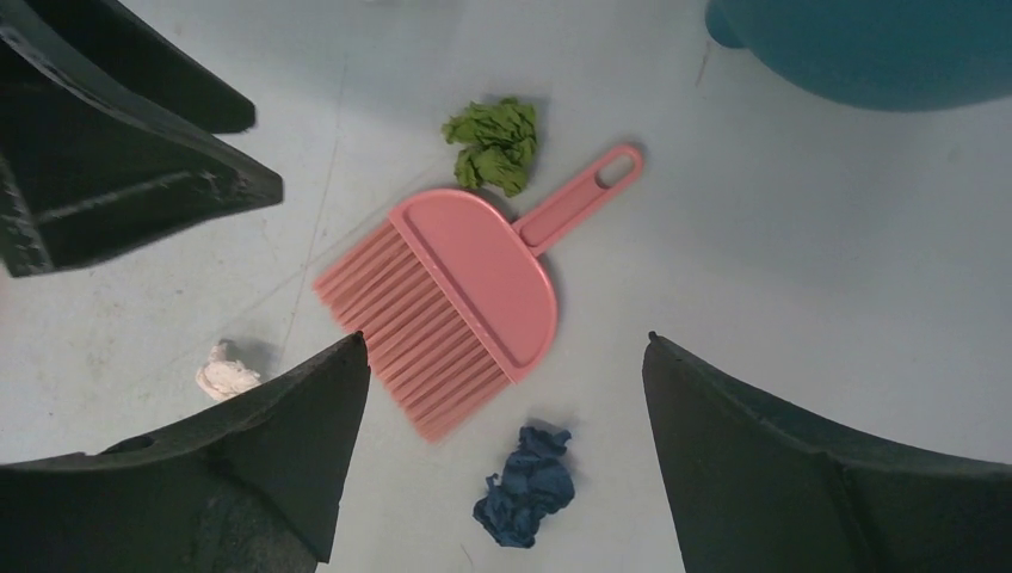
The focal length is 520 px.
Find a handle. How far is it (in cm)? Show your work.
Position in the image: (581, 197)
Edges: (524, 241), (640, 153)
Apparent size = √((640 - 524)² + (241 - 153)²) = 146 px
True size ≈ 8.1 cm
Distance = focal length × true size / apparent size = 520 × 8.1 / 146 = 28.8 cm
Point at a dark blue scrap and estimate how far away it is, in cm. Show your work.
Position in the image: (532, 492)
Edges: (495, 538), (568, 432)
Apparent size = √((568 - 495)² + (538 - 432)²) = 129 px
True size ≈ 7.0 cm
Distance = focal length × true size / apparent size = 520 × 7.0 / 129 = 28.2 cm
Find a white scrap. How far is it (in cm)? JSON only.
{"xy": [226, 379], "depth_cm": 30.3}
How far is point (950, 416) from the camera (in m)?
0.271
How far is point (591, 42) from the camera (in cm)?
29.0
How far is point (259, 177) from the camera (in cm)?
19.9
